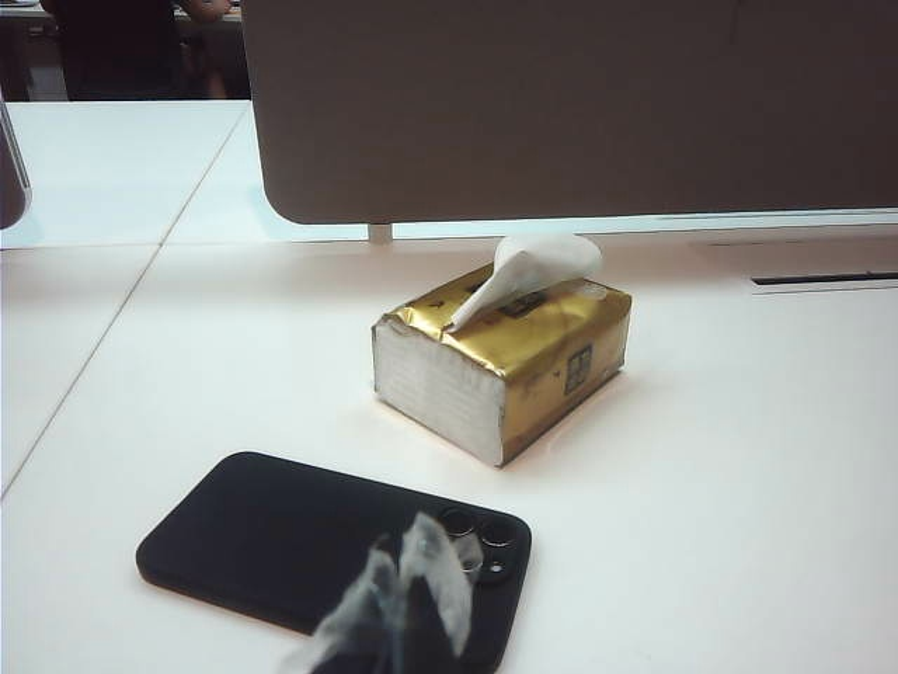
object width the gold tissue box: 13.8cm
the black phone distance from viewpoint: 27.8cm
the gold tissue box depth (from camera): 32.2cm
